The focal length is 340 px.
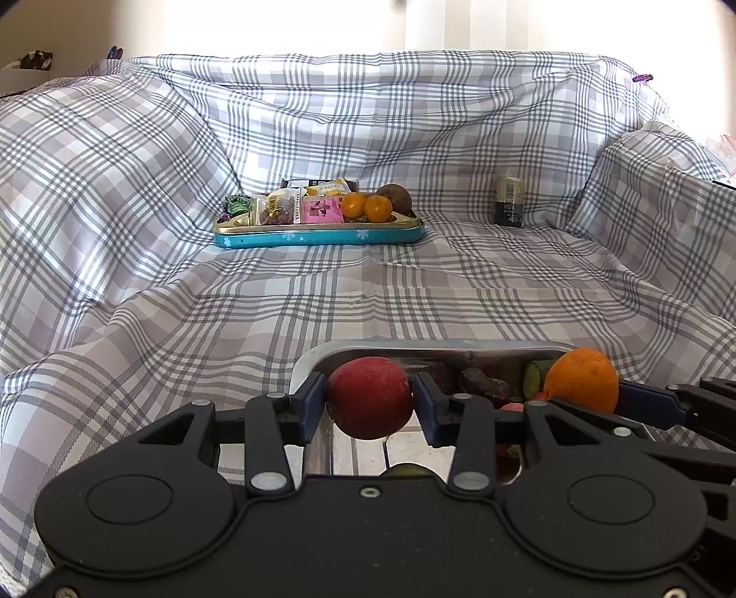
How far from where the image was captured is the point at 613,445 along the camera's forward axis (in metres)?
0.061

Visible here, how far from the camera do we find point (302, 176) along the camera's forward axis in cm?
60.7

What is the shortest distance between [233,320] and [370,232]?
22.8cm

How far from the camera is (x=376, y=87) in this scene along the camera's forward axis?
540 millimetres

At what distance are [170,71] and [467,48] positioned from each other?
590 millimetres

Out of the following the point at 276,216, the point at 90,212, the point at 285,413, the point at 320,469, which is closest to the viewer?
the point at 285,413

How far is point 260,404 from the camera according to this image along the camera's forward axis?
96 mm

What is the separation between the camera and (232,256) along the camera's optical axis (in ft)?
1.349

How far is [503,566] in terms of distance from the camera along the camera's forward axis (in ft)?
0.125

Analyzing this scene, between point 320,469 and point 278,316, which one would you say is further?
point 278,316

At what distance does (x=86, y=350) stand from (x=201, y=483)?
16.7 cm

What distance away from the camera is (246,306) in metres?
0.309

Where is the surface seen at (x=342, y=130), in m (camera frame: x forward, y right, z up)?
(0.533, -0.049, 0.291)

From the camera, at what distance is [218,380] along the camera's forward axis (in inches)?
8.77

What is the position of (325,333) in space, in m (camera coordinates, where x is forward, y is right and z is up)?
(0.281, -0.038, -0.027)

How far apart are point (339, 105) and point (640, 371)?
620 millimetres

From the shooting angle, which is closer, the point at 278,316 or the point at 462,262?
the point at 278,316

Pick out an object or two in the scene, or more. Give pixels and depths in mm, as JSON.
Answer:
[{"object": "teal tin", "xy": [318, 237], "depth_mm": 445}, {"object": "small dark jar", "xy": [509, 201], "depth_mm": 572}, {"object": "brown fruit", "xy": [395, 197], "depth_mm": 486}, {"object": "plaid sheet", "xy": [414, 294], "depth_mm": 345}, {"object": "red apple", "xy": [369, 398], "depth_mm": 132}]
